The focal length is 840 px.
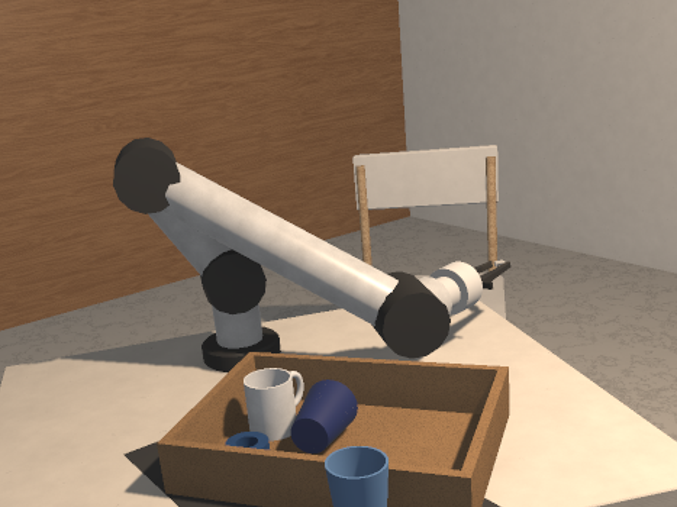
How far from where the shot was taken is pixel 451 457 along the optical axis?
1.111 metres

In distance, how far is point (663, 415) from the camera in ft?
8.661

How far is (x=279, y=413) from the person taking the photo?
117.9cm

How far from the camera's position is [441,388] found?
1227mm

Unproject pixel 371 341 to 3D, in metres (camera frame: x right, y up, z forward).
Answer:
(0.060, -0.159, 1.526)

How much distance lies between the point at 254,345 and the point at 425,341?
0.320m

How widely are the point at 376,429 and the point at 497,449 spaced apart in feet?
0.576

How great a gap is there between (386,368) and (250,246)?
0.291m

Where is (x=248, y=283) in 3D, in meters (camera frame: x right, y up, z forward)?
(-0.150, -0.050, 1.408)

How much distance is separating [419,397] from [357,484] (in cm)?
38.3

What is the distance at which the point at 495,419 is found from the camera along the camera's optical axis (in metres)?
1.087

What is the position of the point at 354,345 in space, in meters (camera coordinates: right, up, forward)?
(0.029, -0.165, 1.513)

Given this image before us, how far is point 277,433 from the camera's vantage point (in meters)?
1.186

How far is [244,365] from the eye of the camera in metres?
1.277

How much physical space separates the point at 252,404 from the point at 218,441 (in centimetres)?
7.8

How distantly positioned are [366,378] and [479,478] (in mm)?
315

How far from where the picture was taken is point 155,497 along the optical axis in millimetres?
1069

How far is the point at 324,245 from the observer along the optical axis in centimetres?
133.8
